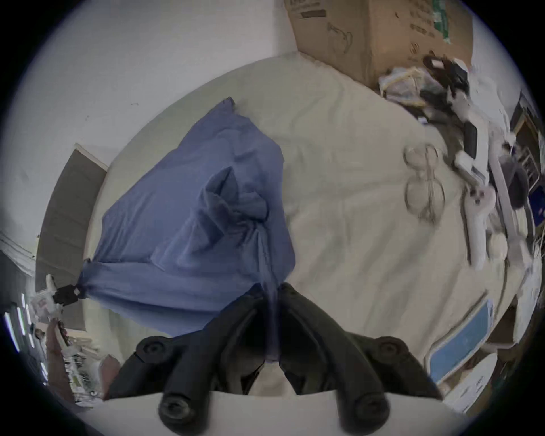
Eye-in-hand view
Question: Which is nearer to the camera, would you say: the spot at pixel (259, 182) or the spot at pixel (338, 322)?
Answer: The spot at pixel (338, 322) is closest.

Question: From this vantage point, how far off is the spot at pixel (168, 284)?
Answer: The camera is 202 millimetres from the spot at pixel (168, 284).

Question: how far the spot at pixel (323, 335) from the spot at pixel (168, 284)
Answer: Straight line: 241 millimetres.

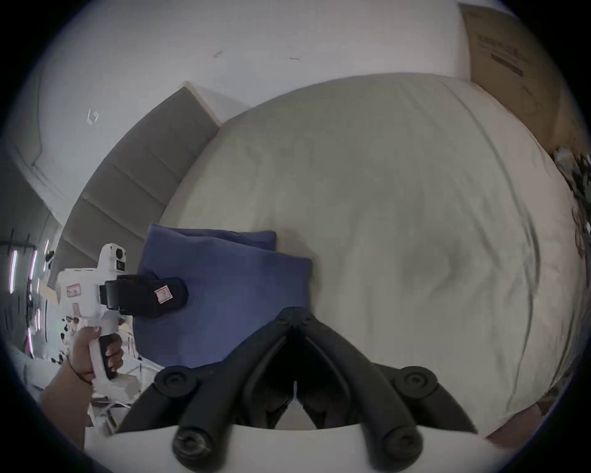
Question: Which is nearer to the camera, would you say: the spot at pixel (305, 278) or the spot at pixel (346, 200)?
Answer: The spot at pixel (305, 278) is closest.

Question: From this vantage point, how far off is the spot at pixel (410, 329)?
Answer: The camera is 152 millimetres from the spot at pixel (410, 329).

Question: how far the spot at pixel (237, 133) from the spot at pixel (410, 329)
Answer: Straight line: 817 millimetres.

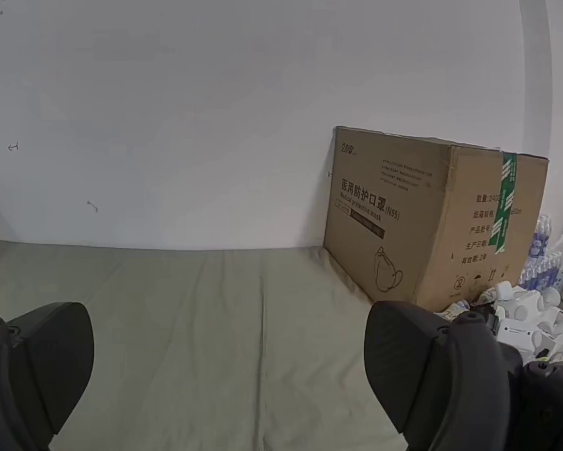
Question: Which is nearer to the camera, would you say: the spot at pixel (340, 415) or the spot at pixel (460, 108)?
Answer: The spot at pixel (340, 415) is closest.

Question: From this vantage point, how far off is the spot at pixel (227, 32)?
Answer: The camera is 893 millimetres from the spot at pixel (227, 32).

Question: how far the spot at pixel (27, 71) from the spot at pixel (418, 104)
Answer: Straight line: 1605 millimetres.

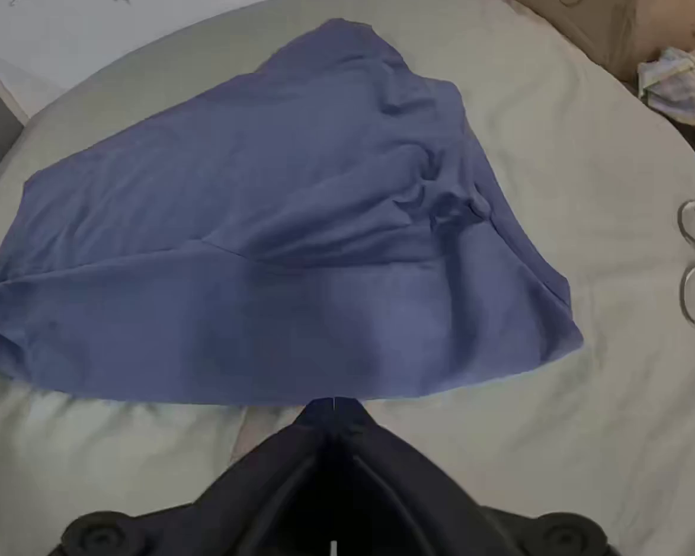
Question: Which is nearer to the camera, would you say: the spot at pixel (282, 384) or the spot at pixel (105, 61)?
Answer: The spot at pixel (282, 384) is closest.

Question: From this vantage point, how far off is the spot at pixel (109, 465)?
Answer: The camera is 182 millimetres from the spot at pixel (109, 465).

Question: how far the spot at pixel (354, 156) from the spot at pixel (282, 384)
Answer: Straight line: 180 millimetres.

